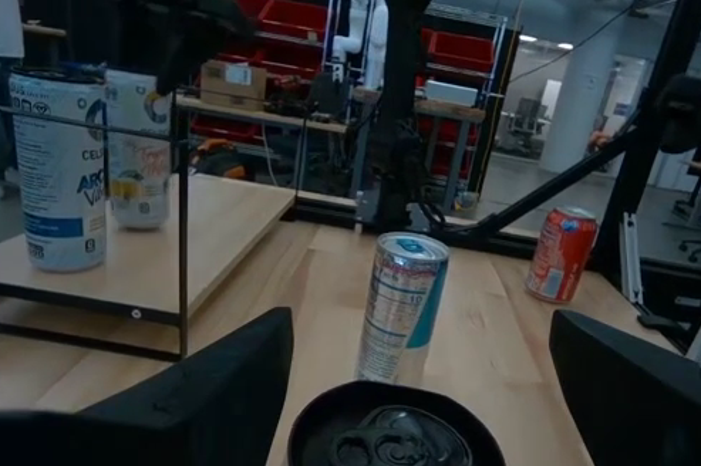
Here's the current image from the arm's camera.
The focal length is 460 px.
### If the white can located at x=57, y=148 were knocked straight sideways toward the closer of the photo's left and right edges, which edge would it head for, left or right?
left

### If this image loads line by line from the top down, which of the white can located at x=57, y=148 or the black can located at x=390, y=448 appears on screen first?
the white can

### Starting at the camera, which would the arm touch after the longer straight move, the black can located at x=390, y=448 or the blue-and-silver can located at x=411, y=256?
the blue-and-silver can

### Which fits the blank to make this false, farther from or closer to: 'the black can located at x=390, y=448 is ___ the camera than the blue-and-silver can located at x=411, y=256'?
farther from

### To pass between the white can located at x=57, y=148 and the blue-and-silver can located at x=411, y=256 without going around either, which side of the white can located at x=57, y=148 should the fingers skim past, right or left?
right

